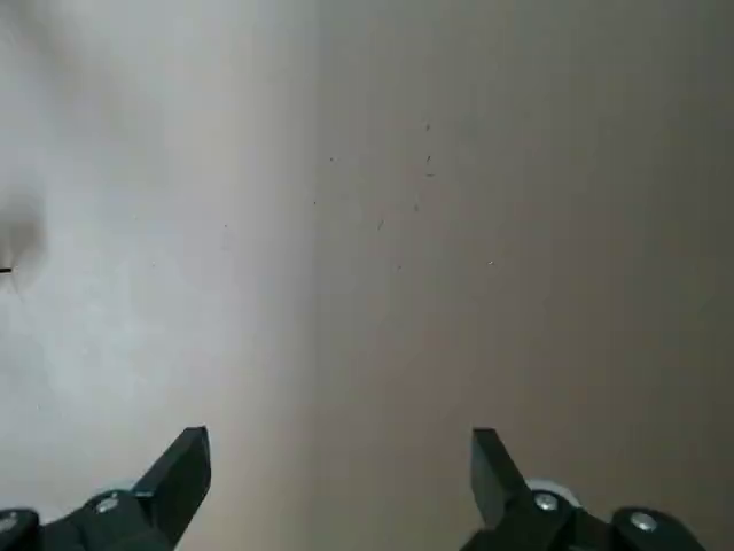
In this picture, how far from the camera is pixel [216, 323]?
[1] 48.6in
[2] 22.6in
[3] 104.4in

[2] 22.6in

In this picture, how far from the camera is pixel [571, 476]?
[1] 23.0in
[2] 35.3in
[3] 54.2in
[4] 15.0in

[1] 23.0in

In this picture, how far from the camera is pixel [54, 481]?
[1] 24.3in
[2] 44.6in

[1] 24.3in

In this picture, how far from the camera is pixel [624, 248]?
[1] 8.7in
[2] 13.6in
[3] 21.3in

[3] 21.3in

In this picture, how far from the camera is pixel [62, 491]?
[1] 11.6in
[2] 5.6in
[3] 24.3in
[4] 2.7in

[3] 24.3in

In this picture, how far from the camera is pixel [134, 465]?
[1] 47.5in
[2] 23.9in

[2] 23.9in

